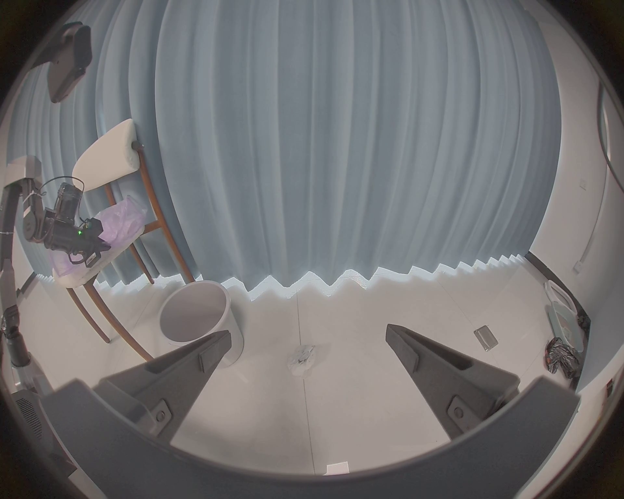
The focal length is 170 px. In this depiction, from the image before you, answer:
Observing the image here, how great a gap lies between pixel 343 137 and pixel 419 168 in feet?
1.05

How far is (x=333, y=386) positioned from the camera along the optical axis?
0.43 metres

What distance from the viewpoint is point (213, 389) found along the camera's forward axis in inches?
15.63

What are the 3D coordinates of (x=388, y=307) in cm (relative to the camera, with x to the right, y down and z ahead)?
(34.1, 24.9, 67.9)

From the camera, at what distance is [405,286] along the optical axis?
778 millimetres

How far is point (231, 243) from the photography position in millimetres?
623

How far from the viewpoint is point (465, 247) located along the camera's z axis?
0.76 metres

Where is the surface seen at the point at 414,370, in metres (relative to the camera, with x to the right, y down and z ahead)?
(0.052, 0.060, 0.064)

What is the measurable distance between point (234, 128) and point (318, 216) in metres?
0.42

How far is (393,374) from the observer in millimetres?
443

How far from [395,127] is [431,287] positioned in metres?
0.76

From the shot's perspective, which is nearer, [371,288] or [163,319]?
[163,319]

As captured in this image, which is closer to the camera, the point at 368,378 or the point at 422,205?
the point at 368,378

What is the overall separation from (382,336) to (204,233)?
0.81 m

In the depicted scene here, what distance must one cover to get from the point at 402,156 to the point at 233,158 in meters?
0.56

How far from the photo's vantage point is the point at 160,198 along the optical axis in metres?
0.50

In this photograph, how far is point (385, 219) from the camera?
0.62 m

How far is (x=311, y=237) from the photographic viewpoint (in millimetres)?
710

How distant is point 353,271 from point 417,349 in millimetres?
825

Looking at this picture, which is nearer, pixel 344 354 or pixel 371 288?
pixel 344 354

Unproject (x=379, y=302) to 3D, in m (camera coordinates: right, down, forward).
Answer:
(0.306, 0.233, 0.702)

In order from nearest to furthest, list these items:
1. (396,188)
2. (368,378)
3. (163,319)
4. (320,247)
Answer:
1. (163,319)
2. (368,378)
3. (396,188)
4. (320,247)

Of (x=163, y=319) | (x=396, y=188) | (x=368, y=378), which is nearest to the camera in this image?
(x=163, y=319)
